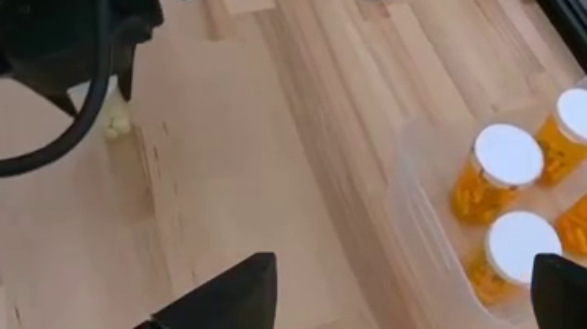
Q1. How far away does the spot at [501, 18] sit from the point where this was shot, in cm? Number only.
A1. 48.3

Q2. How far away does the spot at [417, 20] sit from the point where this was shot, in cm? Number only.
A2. 47.3

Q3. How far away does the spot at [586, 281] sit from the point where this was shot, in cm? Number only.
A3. 8.3

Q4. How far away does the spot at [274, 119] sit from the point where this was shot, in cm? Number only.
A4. 40.8

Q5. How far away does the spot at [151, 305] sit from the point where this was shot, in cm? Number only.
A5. 33.4

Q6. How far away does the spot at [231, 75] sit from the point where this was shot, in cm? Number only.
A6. 42.6

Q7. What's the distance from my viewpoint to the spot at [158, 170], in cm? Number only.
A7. 38.0

